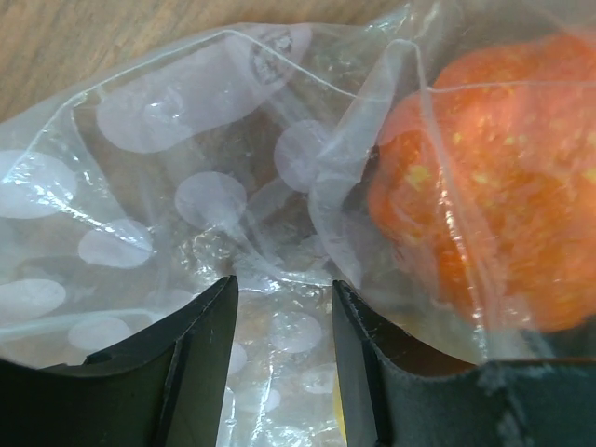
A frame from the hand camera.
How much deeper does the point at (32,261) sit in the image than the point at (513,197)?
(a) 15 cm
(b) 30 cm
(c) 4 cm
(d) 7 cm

c

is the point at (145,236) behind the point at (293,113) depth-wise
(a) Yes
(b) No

a

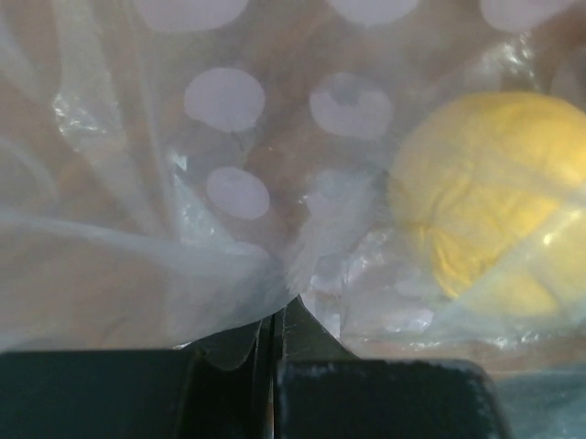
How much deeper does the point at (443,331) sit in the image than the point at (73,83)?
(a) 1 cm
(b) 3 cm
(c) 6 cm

c

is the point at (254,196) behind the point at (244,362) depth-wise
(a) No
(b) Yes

b

